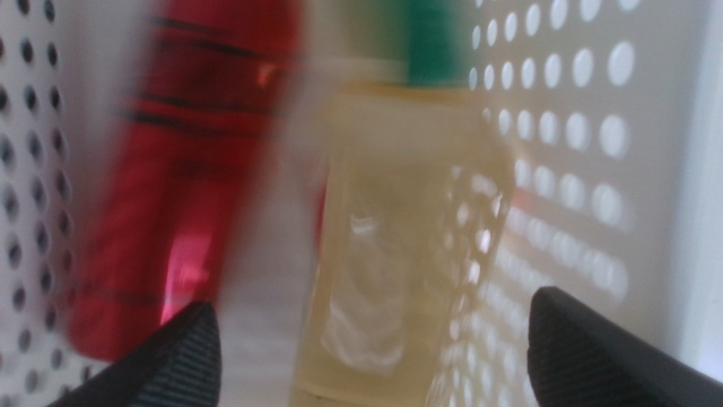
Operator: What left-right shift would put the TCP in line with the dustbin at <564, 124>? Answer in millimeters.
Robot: right 82 millimetres
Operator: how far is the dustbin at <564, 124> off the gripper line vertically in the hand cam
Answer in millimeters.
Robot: up 25 millimetres
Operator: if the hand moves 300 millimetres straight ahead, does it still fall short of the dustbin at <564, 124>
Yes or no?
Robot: no
